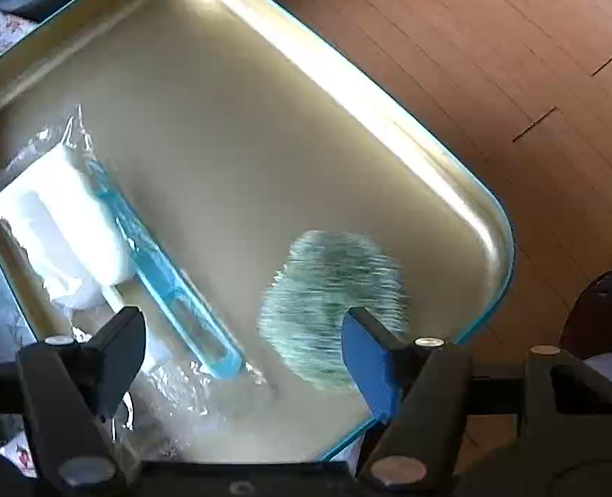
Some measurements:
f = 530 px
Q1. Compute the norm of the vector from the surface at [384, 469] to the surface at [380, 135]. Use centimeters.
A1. 21.0

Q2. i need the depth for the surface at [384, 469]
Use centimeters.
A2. 6.5

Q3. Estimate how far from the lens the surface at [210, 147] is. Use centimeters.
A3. 26.9

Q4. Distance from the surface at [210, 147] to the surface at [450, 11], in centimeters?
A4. 59.7

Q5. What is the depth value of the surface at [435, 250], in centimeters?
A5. 23.6

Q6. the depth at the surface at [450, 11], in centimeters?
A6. 71.3

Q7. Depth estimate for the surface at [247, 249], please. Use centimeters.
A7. 24.7

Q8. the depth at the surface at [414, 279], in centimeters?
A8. 23.3

